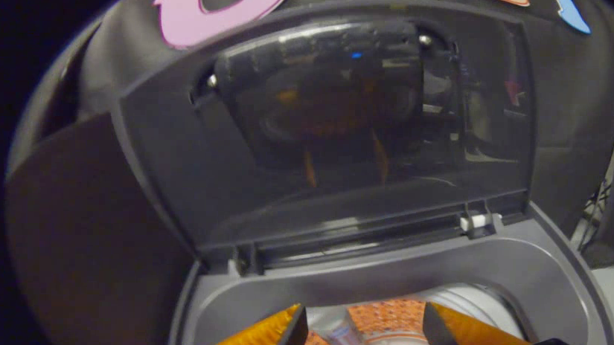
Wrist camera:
the washing machine near (539,272) camera distance (inches):
4.2
Distance (point (397,157), point (507,96)) (inches):
4.5
point (442,170) range from camera (inches):
7.0
